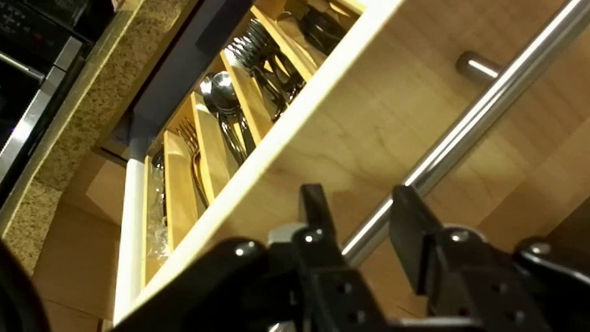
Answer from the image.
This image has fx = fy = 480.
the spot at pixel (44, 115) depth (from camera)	90.2 cm
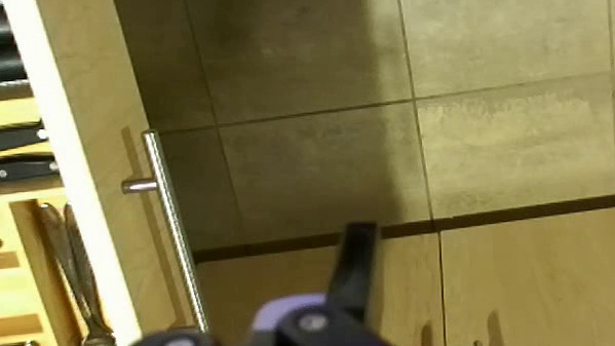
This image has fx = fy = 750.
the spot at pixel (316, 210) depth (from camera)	141.4 cm
